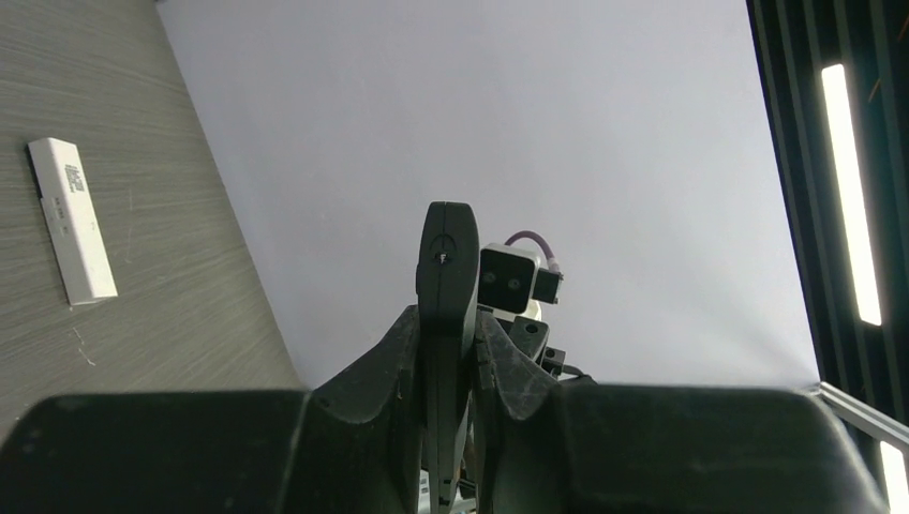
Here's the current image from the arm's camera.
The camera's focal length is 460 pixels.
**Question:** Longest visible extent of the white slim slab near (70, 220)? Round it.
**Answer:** In the real world, the longest dimension of the white slim slab near (70, 220) is about 6in.

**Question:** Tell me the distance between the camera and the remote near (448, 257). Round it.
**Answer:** From the viewpoint of this photo, the remote near (448, 257) is 4in away.

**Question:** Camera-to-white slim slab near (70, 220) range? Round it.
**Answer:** The white slim slab near (70, 220) appears at a camera distance of 16in.

